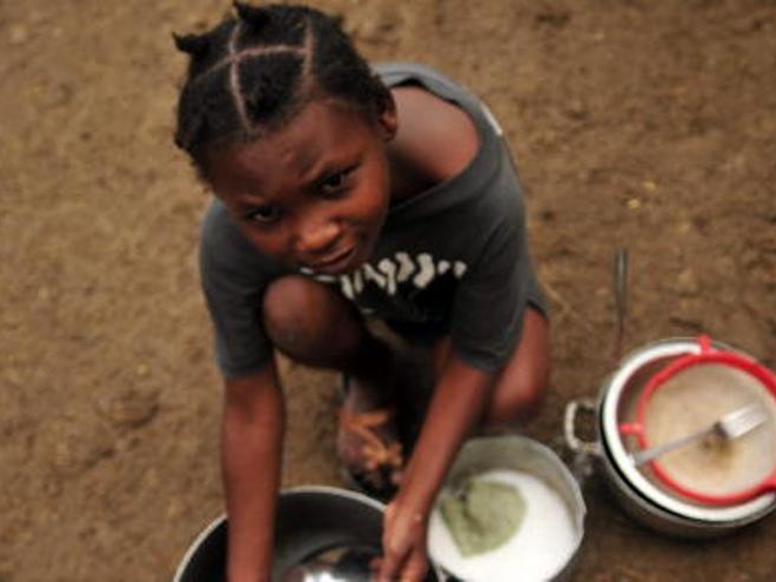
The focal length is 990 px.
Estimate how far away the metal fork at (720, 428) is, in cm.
149.0
